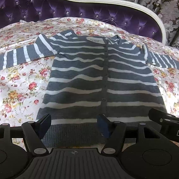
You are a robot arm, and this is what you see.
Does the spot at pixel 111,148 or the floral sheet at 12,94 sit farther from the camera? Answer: In terms of distance to the camera, between the spot at pixel 111,148 and the floral sheet at 12,94 the larger belongs to the floral sheet at 12,94.
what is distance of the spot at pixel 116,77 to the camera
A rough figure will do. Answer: In this image, the depth of the spot at pixel 116,77 is roughly 31 centimetres.
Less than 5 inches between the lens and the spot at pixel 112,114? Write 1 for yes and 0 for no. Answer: 0
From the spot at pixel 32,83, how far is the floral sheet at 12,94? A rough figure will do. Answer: Measured point to point, the spot at pixel 32,83 and the floral sheet at 12,94 are 6 centimetres apart.
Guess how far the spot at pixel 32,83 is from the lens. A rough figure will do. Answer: The estimated depth of the spot at pixel 32,83 from the camera is 28 centimetres.
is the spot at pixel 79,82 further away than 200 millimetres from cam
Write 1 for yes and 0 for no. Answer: 1
